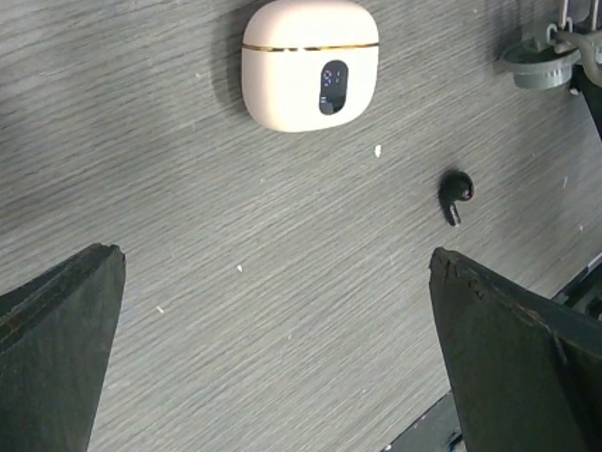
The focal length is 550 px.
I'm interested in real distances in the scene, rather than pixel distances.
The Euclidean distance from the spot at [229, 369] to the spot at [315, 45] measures 13.7 cm.
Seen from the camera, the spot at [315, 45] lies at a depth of 17.4 cm.
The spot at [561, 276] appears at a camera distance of 41.3 cm.
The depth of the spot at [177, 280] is 20.3 cm.
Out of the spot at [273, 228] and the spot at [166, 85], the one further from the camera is the spot at [273, 228].
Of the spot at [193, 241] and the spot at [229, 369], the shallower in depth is the spot at [193, 241].
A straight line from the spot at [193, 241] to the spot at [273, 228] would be 3.6 cm long.
